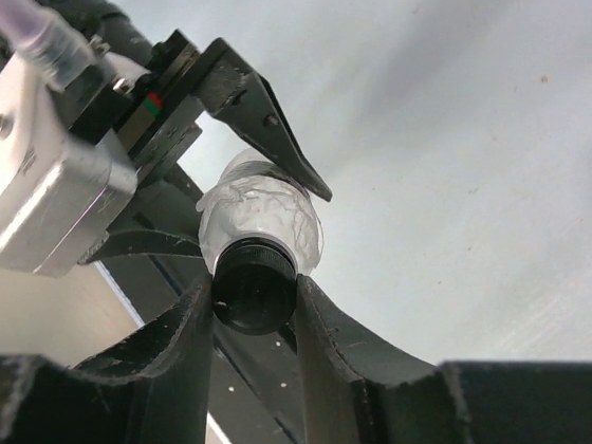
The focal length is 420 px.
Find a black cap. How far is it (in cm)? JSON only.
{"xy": [255, 276], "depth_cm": 14.0}
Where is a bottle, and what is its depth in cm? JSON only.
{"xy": [261, 239], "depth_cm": 16.0}
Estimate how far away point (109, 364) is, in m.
0.073
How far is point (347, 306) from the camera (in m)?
0.350
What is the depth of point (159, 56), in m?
0.156
